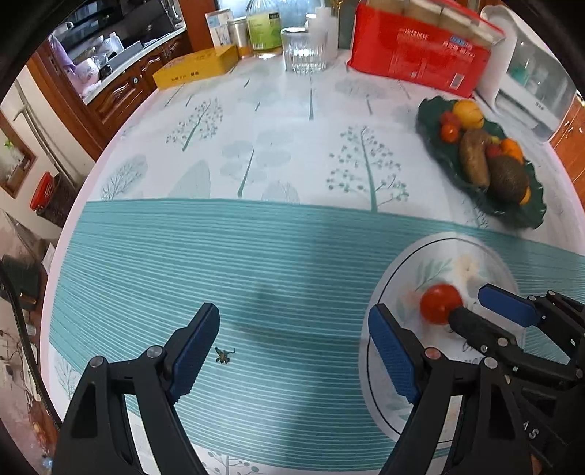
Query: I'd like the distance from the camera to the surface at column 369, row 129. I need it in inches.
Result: In this image, the depth of the surface at column 369, row 129 is roughly 9.5 inches.
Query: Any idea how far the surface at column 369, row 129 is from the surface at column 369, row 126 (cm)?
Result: The estimated distance from the surface at column 369, row 126 to the surface at column 369, row 129 is 0.8 centimetres.
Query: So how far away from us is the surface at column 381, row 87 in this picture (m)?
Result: The camera sees the surface at column 381, row 87 at a depth of 0.290 metres.
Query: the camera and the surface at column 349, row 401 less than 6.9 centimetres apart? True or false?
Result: false
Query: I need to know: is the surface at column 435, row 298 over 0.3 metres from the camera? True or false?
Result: false
